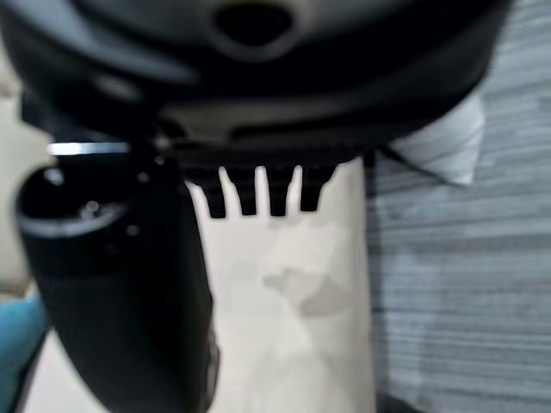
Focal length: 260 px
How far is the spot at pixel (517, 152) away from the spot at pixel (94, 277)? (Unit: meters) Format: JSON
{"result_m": 0.791}

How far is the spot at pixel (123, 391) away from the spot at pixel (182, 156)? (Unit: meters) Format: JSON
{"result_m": 0.085}

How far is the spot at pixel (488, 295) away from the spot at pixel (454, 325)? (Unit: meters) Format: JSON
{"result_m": 0.090}

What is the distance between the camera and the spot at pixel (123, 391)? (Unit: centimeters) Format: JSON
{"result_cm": 9.2}

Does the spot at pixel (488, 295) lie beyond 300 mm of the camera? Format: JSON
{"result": true}

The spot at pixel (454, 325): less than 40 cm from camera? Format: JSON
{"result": false}

